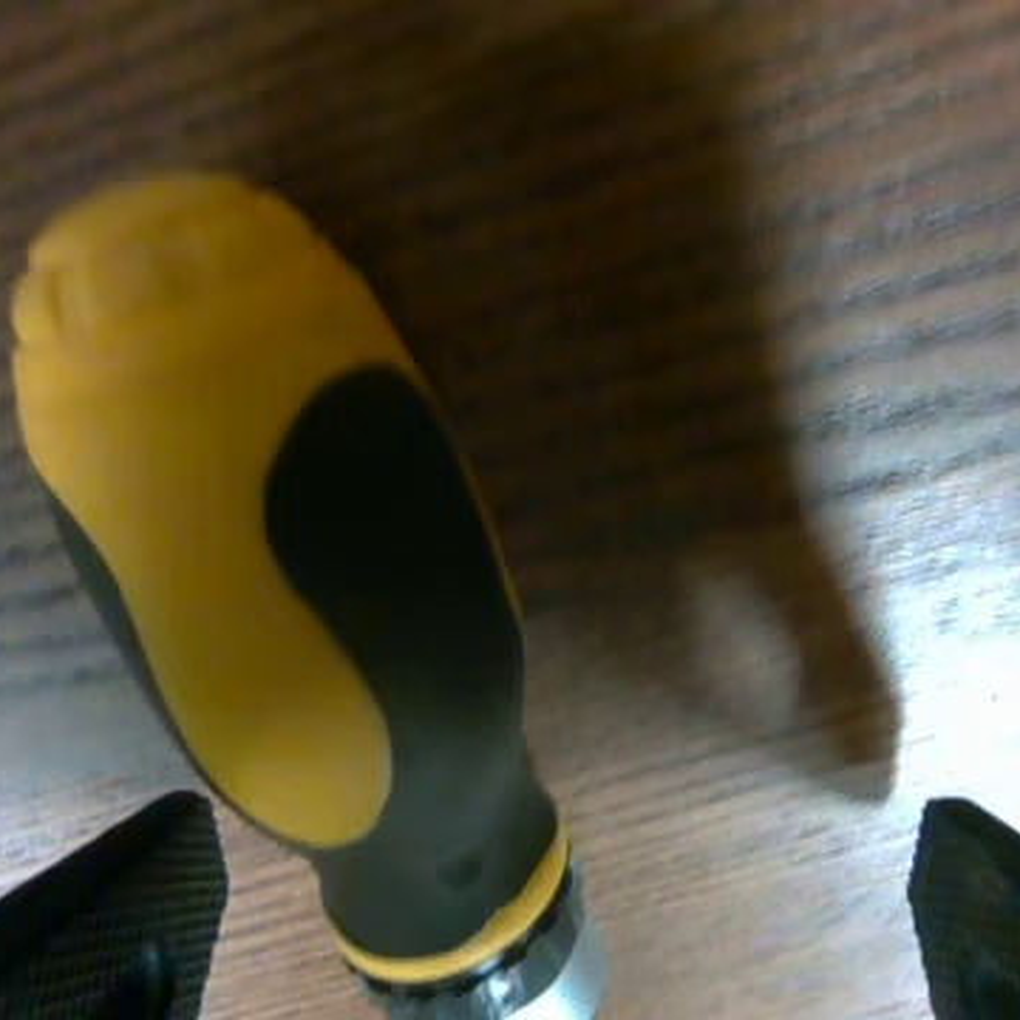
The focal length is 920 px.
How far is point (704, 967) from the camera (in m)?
0.115
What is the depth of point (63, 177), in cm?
7.9
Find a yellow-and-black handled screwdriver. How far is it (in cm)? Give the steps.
Pixel: (276, 607)
Opposite edges: (148, 694), (494, 537)
Size in pixels = √((494 - 148)² + (694 - 537)²) = 380 px
True size ≈ 2.8 cm
Depth = focal length · true size / size in pixels = 920 · 2.8 / 380 = 6.8 cm
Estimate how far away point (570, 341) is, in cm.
8.5
